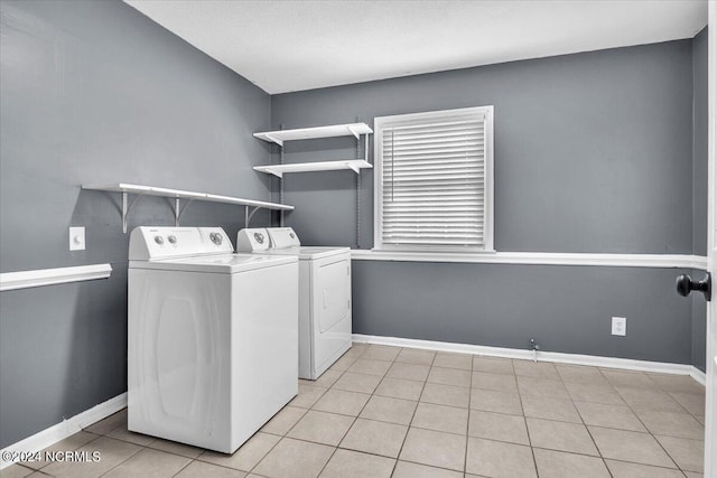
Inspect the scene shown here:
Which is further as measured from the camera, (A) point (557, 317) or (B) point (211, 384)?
(A) point (557, 317)

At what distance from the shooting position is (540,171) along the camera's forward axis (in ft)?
9.13

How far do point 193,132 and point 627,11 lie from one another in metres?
2.88

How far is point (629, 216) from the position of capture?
261cm

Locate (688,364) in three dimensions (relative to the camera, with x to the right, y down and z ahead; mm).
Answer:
(2278, 866, 2529)

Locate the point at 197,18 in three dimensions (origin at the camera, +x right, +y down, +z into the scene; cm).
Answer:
(-99, -136, 226)

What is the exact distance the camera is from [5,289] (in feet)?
5.14

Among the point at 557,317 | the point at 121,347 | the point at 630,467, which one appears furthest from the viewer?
the point at 557,317

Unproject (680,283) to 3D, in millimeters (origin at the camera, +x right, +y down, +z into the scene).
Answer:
(755, 105, 858)

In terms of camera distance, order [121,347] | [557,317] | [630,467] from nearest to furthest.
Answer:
[630,467] → [121,347] → [557,317]

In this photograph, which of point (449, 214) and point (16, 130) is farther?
point (449, 214)

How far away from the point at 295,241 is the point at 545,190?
2.08 metres

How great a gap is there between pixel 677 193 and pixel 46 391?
12.8 feet

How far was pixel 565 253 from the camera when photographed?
2730 millimetres

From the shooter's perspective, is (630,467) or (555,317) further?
(555,317)

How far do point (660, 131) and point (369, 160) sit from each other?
212 centimetres

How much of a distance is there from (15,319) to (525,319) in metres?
3.08

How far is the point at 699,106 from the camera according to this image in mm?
2414

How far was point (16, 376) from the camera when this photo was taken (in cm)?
162

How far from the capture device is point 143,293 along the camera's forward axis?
5.94ft

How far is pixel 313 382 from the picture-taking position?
8.01 ft

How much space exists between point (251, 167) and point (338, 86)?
3.50ft

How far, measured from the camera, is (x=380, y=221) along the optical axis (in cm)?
318
